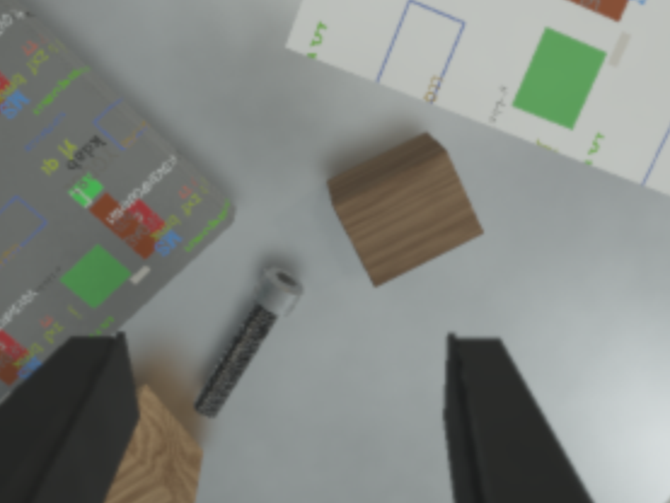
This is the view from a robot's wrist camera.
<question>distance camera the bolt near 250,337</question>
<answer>28 cm</answer>
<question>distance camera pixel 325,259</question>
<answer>29 cm</answer>
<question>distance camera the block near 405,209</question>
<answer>24 cm</answer>
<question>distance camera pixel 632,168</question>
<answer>28 cm</answer>
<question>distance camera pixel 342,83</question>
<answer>26 cm</answer>
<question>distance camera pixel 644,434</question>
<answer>34 cm</answer>
